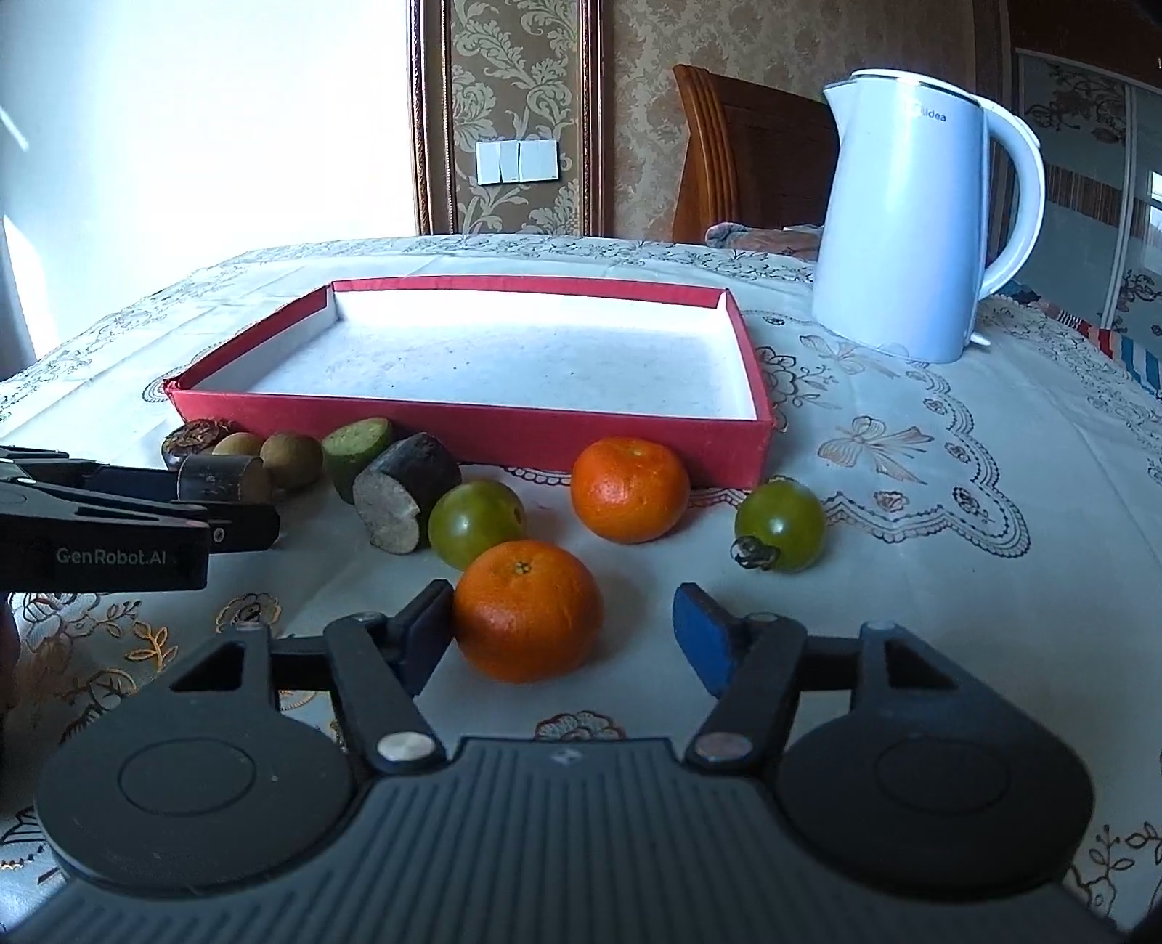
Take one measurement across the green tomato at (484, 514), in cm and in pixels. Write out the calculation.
Real size: about 3.4 cm
Edges: (431, 543), (518, 497)
Apparent size = sqrt((518 - 431)^2 + (543 - 497)^2) = 98 px
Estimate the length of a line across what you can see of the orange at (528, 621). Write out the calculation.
Real size: about 4.0 cm
Edges: (528, 539), (528, 682)
Apparent size = 682 - 539 = 143 px
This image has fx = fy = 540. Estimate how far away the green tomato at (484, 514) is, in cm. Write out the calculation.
Distance = focal length * real size / apparent size = 540 * 3.4 / 98 = 18.7 cm
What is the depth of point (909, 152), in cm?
29.7
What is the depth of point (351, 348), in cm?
36.6
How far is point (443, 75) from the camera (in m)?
0.820
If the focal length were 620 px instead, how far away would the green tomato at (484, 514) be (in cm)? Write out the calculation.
Distance = focal length * real size / apparent size = 620 * 3.4 / 98 = 21.5 cm
